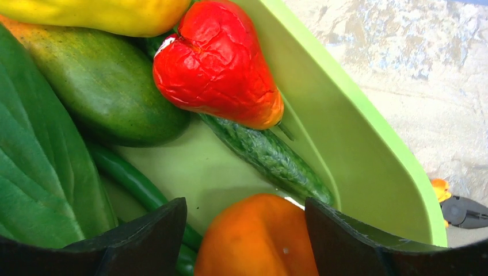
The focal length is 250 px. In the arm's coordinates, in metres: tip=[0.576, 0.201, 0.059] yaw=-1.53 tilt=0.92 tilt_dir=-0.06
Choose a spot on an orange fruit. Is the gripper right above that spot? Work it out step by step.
Orange fruit: at (259, 244)
Spot straight below the gripper: (244, 202)
Error right in the picture ~ 0.003 m
Error up in the picture ~ -0.017 m
Picture right, in the arm's axes = (cos(yaw), sin(yaw)) = (cos(-1.53), sin(-1.53)) = (0.041, -0.999)
Picture up, in the arm's axes = (-sin(yaw), cos(yaw)) = (0.999, 0.041)
Move = error right * picture right + error up * picture up = 0.003 * (0.041, -0.999) + (-0.017) * (0.999, 0.041) = (-0.017, -0.004) m
Goal = tip + move = (0.576, 0.201) + (-0.017, -0.004) = (0.559, 0.197) m
Distance to move = sqrt((-0.017)**2 + (-0.004)**2) = 0.017 m
Lined up (within 0.02 m)? 0.017 < 0.02, so yes
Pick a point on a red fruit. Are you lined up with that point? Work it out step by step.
Red fruit: at (216, 66)
Spot straight below the gripper: (244, 202)
Error right in the picture ~ -0.018 m
Error up in the picture ~ 0.054 m
Picture right, in the arm's axes = (cos(yaw), sin(yaw)) = (cos(-1.53), sin(-1.53)) = (0.041, -0.999)
Picture up, in the arm's axes = (-sin(yaw), cos(yaw)) = (0.999, 0.041)
Move = error right * picture right + error up * picture up = -0.018 * (0.041, -0.999) + 0.054 * (0.999, 0.041) = (0.053, 0.020) m
Goal = tip + move = (0.576, 0.201) + (0.053, 0.020) = (0.629, 0.221) m
Distance to move = sqrt(0.053**2 + 0.020**2) = 0.057 m
Lined up (within 0.02 m)? 0.057 >= 0.02, so no
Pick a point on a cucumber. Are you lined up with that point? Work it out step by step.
Cucumber: at (267, 155)
Spot straight below the gripper: (244, 202)
Error right in the picture ~ 0.013 m
Error up in the picture ~ 0.026 m
Picture right, in the arm's axes = (cos(yaw), sin(yaw)) = (cos(-1.53), sin(-1.53)) = (0.041, -0.999)
Picture up, in the arm's axes = (-sin(yaw), cos(yaw)) = (0.999, 0.041)
Move = error right * picture right + error up * picture up = 0.013 * (0.041, -0.999) + 0.026 * (0.999, 0.041) = (0.027, -0.012) m
Goal = tip + move = (0.576, 0.201) + (0.027, -0.012) = (0.603, 0.189) m
Distance to move = sqrt(0.027**2 + (-0.012)**2) = 0.030 m
Lined up (within 0.02 m)? 0.030 >= 0.02, so no
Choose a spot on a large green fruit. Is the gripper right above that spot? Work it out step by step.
Large green fruit: at (103, 92)
Spot straight below the gripper: (244, 202)
Error right in the picture ~ -0.071 m
Error up in the picture ~ 0.054 m
Picture right, in the arm's axes = (cos(yaw), sin(yaw)) = (cos(-1.53), sin(-1.53)) = (0.041, -0.999)
Picture up, in the arm's axes = (-sin(yaw), cos(yaw)) = (0.999, 0.041)
Move = error right * picture right + error up * picture up = -0.071 * (0.041, -0.999) + 0.054 * (0.999, 0.041) = (0.051, 0.073) m
Goal = tip + move = (0.576, 0.201) + (0.051, 0.073) = (0.627, 0.274) m
Distance to move = sqrt(0.051**2 + 0.073**2) = 0.089 m
Lined up (within 0.02 m)? 0.089 >= 0.02, so no
